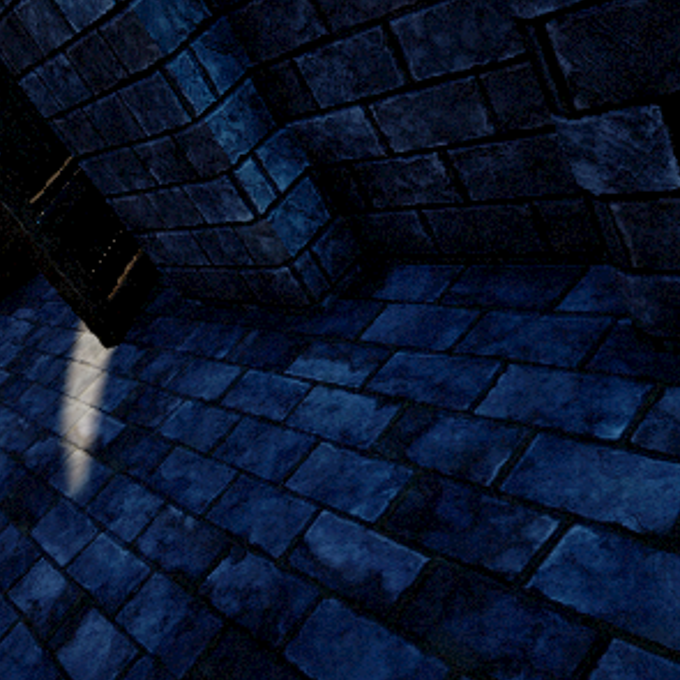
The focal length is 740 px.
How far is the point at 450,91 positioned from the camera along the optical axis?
2.00 meters

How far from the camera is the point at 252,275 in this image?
2703 mm

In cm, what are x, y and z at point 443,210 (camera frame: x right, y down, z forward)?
(28, -37, 233)

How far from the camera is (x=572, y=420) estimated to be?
1750 mm

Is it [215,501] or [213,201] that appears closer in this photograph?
[215,501]

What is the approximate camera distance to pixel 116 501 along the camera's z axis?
2349 millimetres

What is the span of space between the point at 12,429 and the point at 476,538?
7.98 feet

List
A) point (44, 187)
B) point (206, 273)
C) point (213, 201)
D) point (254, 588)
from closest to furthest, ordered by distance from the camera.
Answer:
1. point (254, 588)
2. point (213, 201)
3. point (206, 273)
4. point (44, 187)

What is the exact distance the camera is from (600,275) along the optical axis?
6.88 ft

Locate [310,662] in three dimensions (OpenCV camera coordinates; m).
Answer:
(-0.07, 0.69, 1.54)

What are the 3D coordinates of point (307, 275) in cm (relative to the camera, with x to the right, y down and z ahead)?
(-13, -21, 258)

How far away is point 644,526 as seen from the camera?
1472 millimetres

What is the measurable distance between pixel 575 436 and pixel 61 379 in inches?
98.5

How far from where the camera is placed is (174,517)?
214 centimetres

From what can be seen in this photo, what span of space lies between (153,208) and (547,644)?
6.84 feet

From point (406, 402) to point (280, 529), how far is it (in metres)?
0.49

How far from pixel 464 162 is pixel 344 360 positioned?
2.16ft

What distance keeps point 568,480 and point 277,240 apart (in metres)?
1.26

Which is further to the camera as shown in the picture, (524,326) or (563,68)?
(524,326)

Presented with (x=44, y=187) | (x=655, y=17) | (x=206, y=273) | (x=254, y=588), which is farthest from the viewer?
(x=44, y=187)

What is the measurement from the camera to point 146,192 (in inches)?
108

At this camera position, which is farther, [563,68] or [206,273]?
[206,273]

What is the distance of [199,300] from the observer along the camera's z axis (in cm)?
318
